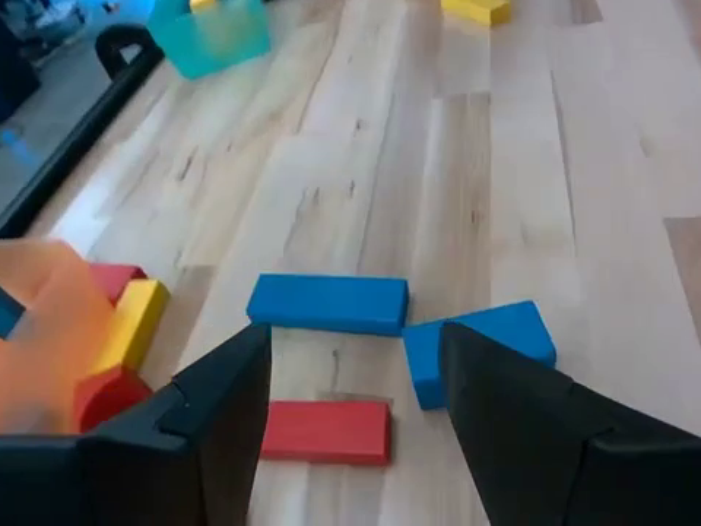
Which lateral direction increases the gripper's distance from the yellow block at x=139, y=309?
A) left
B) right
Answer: B) right
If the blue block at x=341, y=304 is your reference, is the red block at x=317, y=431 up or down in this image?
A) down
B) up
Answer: A) down
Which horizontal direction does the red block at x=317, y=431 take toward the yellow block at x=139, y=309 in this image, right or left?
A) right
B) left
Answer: B) left
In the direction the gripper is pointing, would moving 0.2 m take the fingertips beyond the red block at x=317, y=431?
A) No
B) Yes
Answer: B) Yes
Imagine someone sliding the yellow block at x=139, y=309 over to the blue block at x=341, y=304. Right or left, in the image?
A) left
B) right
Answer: B) right
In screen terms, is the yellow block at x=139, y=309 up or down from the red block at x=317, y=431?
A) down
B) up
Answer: B) up
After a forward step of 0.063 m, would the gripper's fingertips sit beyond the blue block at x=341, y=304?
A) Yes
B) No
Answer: B) No
